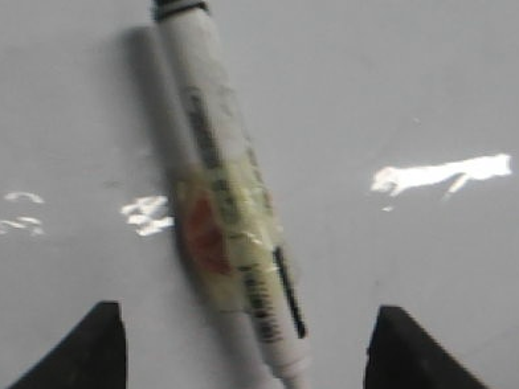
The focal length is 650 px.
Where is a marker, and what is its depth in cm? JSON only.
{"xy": [244, 216], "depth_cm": 18.5}
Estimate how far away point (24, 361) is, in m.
0.182
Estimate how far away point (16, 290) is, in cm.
18.1
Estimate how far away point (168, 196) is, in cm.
19.9
